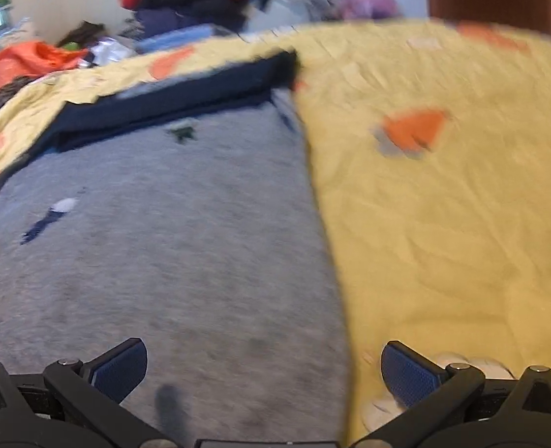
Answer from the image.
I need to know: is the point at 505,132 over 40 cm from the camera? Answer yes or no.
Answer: no
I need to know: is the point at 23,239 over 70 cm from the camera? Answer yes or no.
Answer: no
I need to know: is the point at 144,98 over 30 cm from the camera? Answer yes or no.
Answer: yes
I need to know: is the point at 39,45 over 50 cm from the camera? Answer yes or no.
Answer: yes
